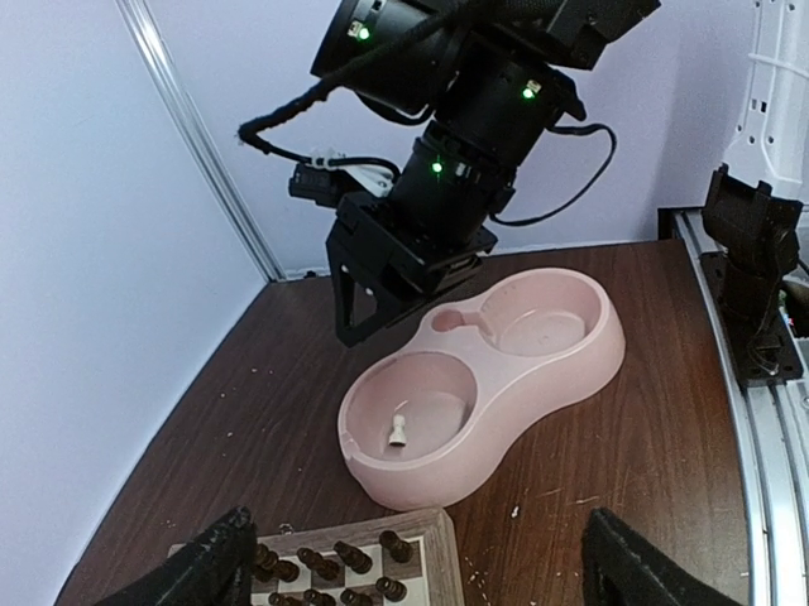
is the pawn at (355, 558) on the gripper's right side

Nope.

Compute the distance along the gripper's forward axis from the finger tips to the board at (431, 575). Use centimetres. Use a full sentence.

The remaining forward travel before the fingers are even with the board at (431, 575) is 10.1cm.

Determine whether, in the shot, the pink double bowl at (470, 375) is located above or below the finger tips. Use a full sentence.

In the shot, the pink double bowl at (470, 375) is above the finger tips.

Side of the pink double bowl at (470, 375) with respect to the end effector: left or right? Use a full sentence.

From the hand's current position, the pink double bowl at (470, 375) is to the right.

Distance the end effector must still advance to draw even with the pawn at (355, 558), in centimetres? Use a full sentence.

Along the gripper's pointing direction, the pawn at (355, 558) lies ahead of the fingertips by 10.9cm.

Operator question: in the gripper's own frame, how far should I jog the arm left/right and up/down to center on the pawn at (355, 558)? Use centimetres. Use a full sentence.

To line the gripper up with the pawn at (355, 558) in its own frame, it should move 4.5cm left and 18.0cm down.

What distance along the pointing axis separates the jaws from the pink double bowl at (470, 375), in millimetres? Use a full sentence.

To be level with the pink double bowl at (470, 375), the gripper must still advance 256mm.

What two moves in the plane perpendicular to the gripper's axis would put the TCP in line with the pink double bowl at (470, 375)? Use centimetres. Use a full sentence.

To line the gripper up with the pink double bowl at (470, 375) in its own frame, it should move 4.5cm right and 11.5cm down.

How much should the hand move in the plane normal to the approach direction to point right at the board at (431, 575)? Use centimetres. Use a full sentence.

To line the gripper up with the board at (431, 575) in its own frame, it should move 0.9cm right and 18.7cm down.

